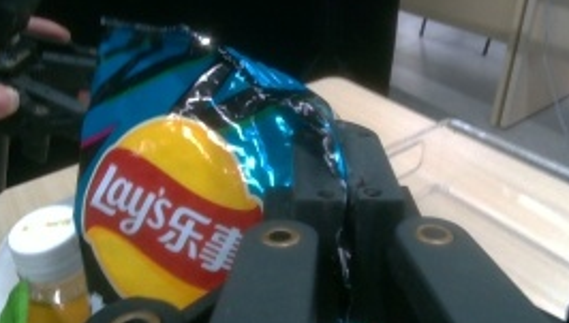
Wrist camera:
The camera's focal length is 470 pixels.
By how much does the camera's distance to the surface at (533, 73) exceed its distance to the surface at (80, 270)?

The additional distance from the camera to the surface at (533, 73), beyond the surface at (80, 270), is 1469 millimetres.

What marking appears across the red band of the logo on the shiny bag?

The red band bears white lettering that reads "Lay's" followed by Chinese characters.

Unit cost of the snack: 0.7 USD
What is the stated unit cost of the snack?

The stated unit cost of the snack is 0.7 USD.

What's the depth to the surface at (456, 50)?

In camera coordinates, the surface at (456, 50) has a depth of 2364 millimetres.

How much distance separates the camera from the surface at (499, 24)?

The camera is separated from the surface at (499, 24) by 1568 millimetres.

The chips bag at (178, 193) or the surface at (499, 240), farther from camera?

Of the chips bag at (178, 193) and the surface at (499, 240), the one sitting further away is the surface at (499, 240).

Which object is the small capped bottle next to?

The shiny blue bag

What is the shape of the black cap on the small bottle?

The cap is white, not black; it is round.

